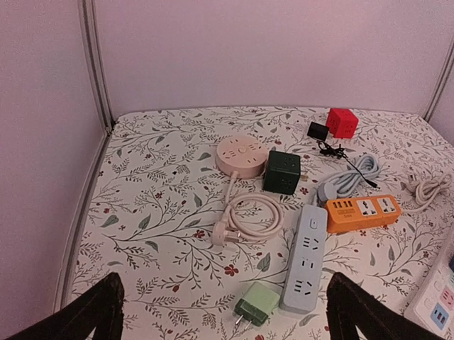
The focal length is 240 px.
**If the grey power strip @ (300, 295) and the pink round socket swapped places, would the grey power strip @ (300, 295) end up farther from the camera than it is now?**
yes

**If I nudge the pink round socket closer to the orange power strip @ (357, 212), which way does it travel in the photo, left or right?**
right

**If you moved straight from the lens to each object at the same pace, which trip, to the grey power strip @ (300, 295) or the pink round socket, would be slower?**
the pink round socket

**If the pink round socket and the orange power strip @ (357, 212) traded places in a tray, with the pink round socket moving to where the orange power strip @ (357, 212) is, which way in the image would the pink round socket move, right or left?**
right

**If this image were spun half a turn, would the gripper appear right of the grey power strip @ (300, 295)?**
yes

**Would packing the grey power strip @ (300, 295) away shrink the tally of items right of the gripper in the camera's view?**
yes

